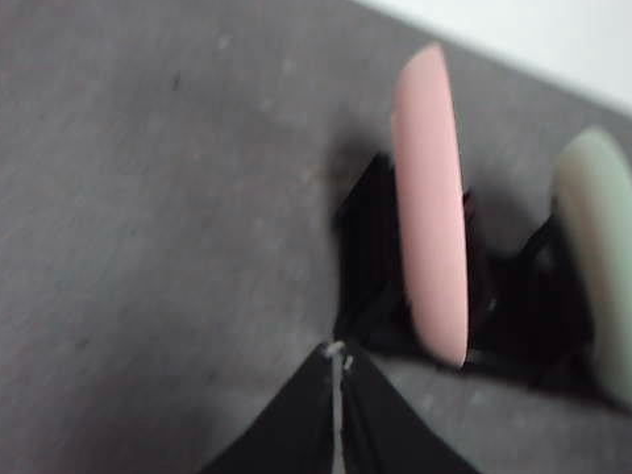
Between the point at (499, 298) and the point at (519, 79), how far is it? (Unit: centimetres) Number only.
39.6
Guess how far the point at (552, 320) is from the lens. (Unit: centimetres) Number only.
45.2
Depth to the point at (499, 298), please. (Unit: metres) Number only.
0.474
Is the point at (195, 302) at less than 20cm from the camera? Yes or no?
no
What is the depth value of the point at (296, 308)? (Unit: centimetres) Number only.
40.3
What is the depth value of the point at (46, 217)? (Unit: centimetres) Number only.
37.1
